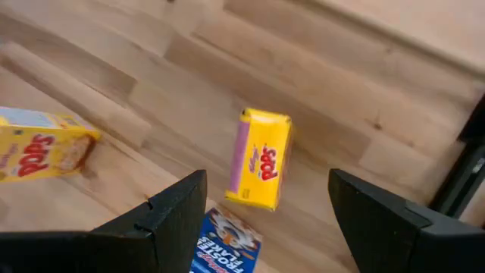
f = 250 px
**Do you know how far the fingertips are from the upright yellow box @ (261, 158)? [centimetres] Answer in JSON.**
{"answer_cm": 7.5}

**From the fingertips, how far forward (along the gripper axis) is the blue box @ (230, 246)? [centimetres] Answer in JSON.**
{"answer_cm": 9.5}

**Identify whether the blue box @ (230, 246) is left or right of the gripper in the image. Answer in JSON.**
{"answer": "left"}

